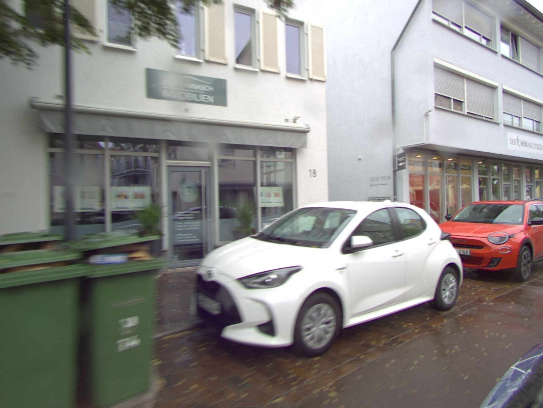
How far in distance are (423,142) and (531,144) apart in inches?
307

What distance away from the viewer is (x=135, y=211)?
675cm

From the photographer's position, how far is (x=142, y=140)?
23.7 ft

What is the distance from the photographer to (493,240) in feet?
21.8

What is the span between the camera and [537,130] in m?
15.8

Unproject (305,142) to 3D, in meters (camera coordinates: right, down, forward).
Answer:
(0.83, -1.46, 8.44)

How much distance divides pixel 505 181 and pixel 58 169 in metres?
19.6

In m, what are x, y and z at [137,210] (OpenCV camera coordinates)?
(-2.57, 0.12, 6.30)

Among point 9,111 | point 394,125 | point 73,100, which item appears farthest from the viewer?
point 394,125

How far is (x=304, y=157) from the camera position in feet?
28.5

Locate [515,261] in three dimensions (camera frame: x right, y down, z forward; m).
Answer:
(4.49, 1.03, 6.55)

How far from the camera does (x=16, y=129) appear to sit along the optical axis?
571 cm

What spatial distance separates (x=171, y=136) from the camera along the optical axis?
6847 mm

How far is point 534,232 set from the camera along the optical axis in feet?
23.0

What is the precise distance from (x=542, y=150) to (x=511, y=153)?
299 centimetres

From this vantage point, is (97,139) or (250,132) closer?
(97,139)

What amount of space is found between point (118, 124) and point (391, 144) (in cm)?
912

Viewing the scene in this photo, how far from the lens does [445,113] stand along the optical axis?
37.3 feet

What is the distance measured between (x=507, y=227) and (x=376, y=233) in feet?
12.4

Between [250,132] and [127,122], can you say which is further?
[250,132]

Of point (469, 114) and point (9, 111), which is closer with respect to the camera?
point (9, 111)

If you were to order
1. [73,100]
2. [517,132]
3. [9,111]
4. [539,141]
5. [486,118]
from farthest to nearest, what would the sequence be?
[539,141] > [517,132] > [486,118] > [9,111] > [73,100]

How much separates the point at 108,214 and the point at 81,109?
195cm
